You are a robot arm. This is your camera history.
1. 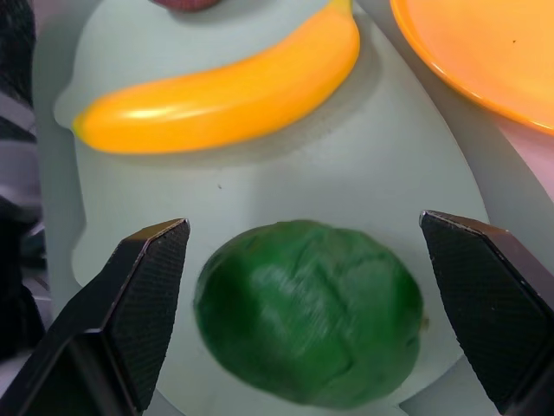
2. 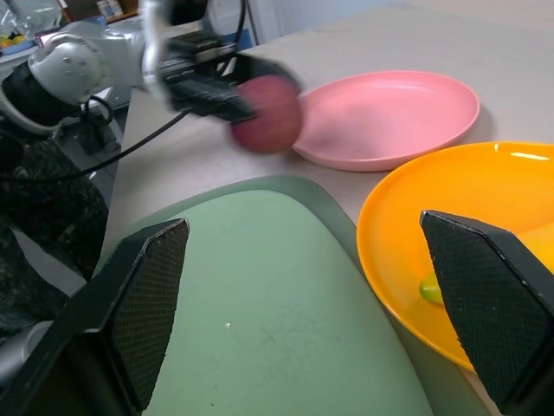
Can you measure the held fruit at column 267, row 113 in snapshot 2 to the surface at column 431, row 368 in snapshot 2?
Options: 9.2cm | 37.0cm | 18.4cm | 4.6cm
18.4cm
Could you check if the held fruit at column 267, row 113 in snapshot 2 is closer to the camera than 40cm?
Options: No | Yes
Yes
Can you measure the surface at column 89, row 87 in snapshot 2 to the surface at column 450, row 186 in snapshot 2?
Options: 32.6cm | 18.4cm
32.6cm
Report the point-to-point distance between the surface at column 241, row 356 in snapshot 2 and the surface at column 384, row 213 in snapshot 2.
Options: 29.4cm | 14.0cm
14.0cm
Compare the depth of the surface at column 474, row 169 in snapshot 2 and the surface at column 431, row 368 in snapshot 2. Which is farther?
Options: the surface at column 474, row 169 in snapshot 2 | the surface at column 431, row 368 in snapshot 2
the surface at column 474, row 169 in snapshot 2
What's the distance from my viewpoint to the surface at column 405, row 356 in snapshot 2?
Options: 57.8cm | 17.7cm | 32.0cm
17.7cm
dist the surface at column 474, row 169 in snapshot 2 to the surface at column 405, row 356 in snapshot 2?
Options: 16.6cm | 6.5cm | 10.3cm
16.6cm
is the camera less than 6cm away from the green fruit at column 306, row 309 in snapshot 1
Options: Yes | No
No
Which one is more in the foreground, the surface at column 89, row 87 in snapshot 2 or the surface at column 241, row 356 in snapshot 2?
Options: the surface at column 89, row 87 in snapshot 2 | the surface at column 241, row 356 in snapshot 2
the surface at column 241, row 356 in snapshot 2
